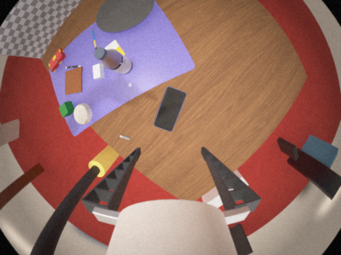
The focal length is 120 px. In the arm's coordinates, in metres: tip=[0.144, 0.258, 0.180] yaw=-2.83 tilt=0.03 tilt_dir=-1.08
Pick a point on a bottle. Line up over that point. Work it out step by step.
Bottle: at (113, 60)
Spot straight below the gripper: (171, 115)
Error right in the picture ≈ -0.143 m
Error up in the picture ≈ 0.165 m
Picture right, in the arm's axes = (cos(yaw), sin(yaw)) = (cos(-2.83), sin(-2.83)) = (-0.952, -0.307)
Picture up, in the arm's axes = (-sin(yaw), cos(yaw)) = (0.307, -0.952)
Move = error right * picture right + error up * picture up = -0.143 * (-0.952, -0.307) + 0.165 * (0.307, -0.952) = (0.187, -0.113) m
Goal = tip + move = (0.144, 0.258) + (0.187, -0.113) = (0.331, 0.145) m
Distance to move = sqrt(0.187^2 + (-0.113)^2) = 0.218 m
Lined up before the move (within 0.02 m)? 0.218 >= 0.02, so no
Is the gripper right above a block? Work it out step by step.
Block: at (98, 71)
Spot straight below the gripper: (171, 115)
Error right in the picture ≈ -0.257 m
Error up in the picture ≈ 0.168 m
Picture right, in the arm's axes = (cos(yaw), sin(yaw)) = (cos(-2.83), sin(-2.83)) = (-0.952, -0.307)
Picture up, in the arm's axes = (-sin(yaw), cos(yaw)) = (0.307, -0.952)
Move = error right * picture right + error up * picture up = -0.257 * (-0.952, -0.307) + 0.168 * (0.307, -0.952) = (0.296, -0.081) m
Goal = tip + move = (0.144, 0.258) + (0.296, -0.081) = (0.440, 0.177) m
Distance to move = sqrt(0.296^2 + (-0.081)^2) = 0.307 m
Lined up (within 0.02 m)? 0.307 >= 0.02, so no
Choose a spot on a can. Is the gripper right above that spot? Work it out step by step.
Can: at (83, 113)
Spot straight below the gripper: (171, 115)
Error right in the picture ≈ -0.337 m
Error up in the picture ≈ 0.019 m
Picture right, in the arm's axes = (cos(yaw), sin(yaw)) = (cos(-2.83), sin(-2.83)) = (-0.952, -0.307)
Picture up, in the arm's axes = (-sin(yaw), cos(yaw)) = (0.307, -0.952)
Move = error right * picture right + error up * picture up = -0.337 * (-0.952, -0.307) + 0.019 * (0.307, -0.952) = (0.327, 0.085) m
Goal = tip + move = (0.144, 0.258) + (0.327, 0.085) = (0.471, 0.343) m
Distance to move = sqrt(0.327^2 + 0.085^2) = 0.338 m
Lined up (within 0.02 m)? 0.338 >= 0.02, so no
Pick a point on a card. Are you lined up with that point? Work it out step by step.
Card: at (115, 46)
Spot straight below the gripper: (171, 115)
Error right in the picture ≈ -0.207 m
Error up in the picture ≈ 0.268 m
Picture right, in the arm's axes = (cos(yaw), sin(yaw)) = (cos(-2.83), sin(-2.83)) = (-0.952, -0.307)
Picture up, in the arm's axes = (-sin(yaw), cos(yaw)) = (0.307, -0.952)
Move = error right * picture right + error up * picture up = -0.207 * (-0.952, -0.307) + 0.268 * (0.307, -0.952) = (0.279, -0.192) m
Goal = tip + move = (0.144, 0.258) + (0.279, -0.192) = (0.423, 0.066) m
Distance to move = sqrt(0.279^2 + (-0.192)^2) = 0.339 m
Lined up (within 0.02 m)? 0.339 >= 0.02, so no
